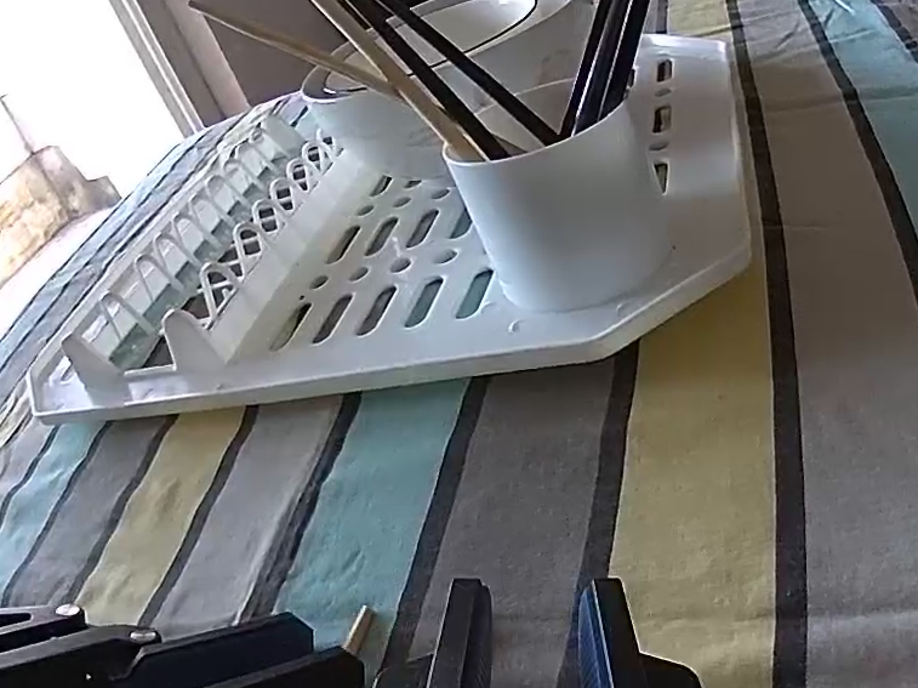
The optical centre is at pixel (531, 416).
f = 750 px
### Relative to the camera, what is the 3D location of the cup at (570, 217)? Give three values in metres along the axes x right, y up, z backward.
(0.013, 0.063, -0.231)

